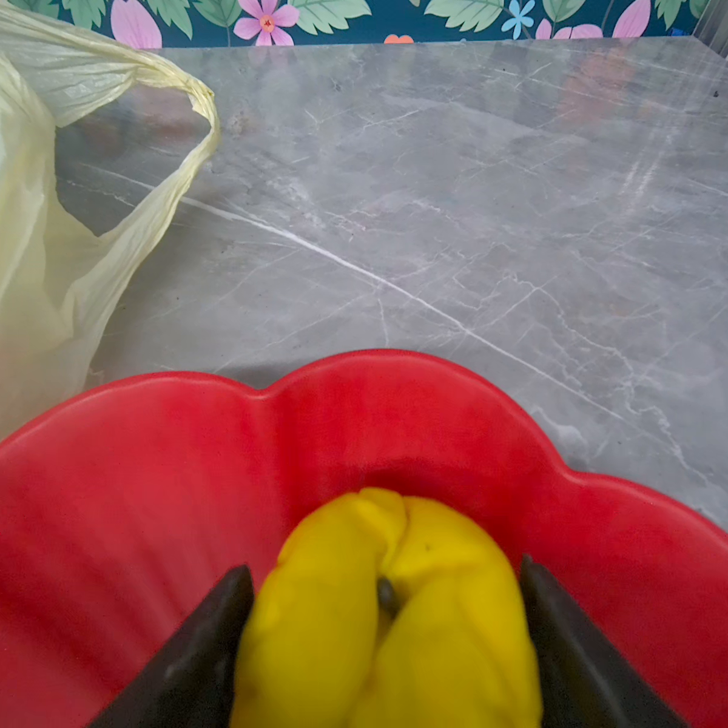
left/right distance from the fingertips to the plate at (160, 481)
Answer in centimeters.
left 6.6 cm

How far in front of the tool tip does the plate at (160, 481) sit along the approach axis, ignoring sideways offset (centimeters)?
approximately 3.2 cm

